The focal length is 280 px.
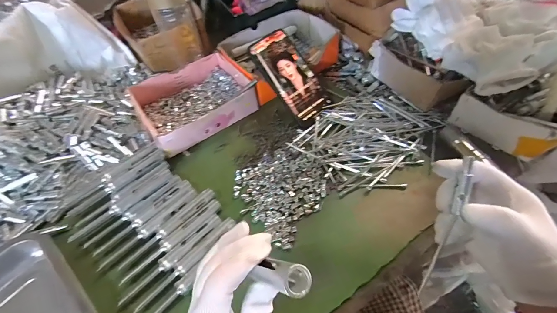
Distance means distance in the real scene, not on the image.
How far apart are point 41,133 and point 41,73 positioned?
173 mm

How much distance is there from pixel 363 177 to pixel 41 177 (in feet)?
1.55

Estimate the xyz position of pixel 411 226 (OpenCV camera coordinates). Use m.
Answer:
(0.172, 0.091, 0.370)

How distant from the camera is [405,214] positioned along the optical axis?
0.38 meters

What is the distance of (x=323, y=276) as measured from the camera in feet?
1.11

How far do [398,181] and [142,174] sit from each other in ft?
1.23

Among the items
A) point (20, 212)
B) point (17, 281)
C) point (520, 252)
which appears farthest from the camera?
point (20, 212)

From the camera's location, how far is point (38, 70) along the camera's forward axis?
54.1 centimetres

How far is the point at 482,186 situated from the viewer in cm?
26.5

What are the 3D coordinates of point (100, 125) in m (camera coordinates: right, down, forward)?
(-0.297, -0.052, 0.476)

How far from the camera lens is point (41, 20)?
51.4cm

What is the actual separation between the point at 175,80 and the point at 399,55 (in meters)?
0.39

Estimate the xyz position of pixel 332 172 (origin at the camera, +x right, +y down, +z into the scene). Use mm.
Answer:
(78, 24, 414)

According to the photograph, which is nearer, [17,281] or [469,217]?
[469,217]

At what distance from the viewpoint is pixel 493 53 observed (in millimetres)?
376

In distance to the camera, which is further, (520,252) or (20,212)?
(20,212)

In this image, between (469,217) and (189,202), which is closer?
(469,217)

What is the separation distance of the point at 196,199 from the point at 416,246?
298mm

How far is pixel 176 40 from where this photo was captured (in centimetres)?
52.1

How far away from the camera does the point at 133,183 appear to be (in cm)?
41.8

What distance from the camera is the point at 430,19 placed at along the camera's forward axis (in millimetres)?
445

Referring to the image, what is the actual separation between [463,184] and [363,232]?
152 mm

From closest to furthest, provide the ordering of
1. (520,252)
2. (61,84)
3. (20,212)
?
(520,252) < (20,212) < (61,84)
